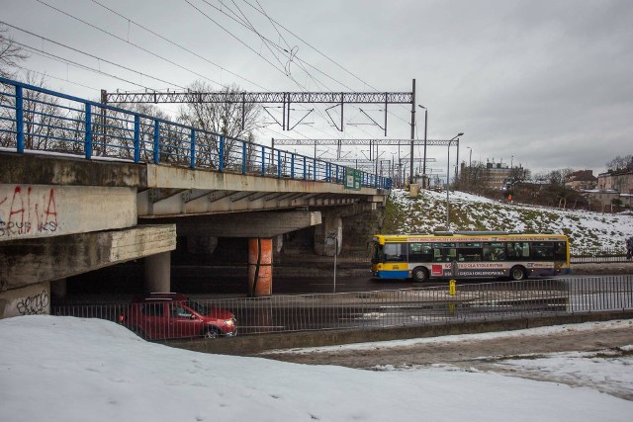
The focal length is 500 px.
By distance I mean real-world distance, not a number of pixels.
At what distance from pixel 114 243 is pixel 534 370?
29.3 feet

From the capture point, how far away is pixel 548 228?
45.7 metres

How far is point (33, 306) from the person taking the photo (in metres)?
8.87

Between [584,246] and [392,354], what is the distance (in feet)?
114

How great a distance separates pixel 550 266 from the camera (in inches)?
1078

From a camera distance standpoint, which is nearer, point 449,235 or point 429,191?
point 449,235

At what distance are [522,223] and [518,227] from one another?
1.31 metres

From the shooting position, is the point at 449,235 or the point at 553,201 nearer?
the point at 449,235

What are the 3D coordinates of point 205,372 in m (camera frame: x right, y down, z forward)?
(-1.60, 2.32, 7.21)

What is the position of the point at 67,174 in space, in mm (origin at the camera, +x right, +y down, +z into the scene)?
(-3968, -584, 7988)

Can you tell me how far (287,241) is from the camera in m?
38.0

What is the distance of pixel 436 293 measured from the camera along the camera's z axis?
18.0 m

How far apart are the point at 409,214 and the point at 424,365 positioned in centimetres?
3677

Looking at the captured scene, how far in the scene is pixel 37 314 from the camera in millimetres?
8836

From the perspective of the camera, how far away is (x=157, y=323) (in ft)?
43.9

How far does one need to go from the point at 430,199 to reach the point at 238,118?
23.4m

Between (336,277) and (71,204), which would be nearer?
(71,204)

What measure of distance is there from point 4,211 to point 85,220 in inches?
65.1

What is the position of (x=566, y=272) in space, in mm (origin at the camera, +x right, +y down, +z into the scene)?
(13862, 3404, 27797)

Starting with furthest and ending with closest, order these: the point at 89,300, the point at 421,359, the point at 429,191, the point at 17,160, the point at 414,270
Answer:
the point at 429,191
the point at 414,270
the point at 89,300
the point at 421,359
the point at 17,160

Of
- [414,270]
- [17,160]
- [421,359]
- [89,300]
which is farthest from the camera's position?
[414,270]

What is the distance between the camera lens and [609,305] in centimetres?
1680

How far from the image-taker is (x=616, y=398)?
26.9 ft
